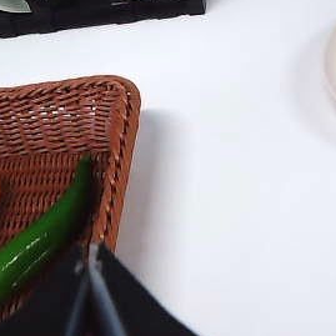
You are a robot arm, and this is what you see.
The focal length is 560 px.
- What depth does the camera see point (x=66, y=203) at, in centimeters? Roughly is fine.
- It's about 39cm away.
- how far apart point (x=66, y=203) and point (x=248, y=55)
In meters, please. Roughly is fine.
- It's about 0.23m.
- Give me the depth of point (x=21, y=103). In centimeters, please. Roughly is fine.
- 45cm or so.
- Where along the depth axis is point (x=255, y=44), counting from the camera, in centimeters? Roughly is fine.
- The depth is 53cm.
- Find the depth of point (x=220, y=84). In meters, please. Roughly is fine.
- Estimated at 0.51m.
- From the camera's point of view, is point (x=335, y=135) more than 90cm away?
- No.
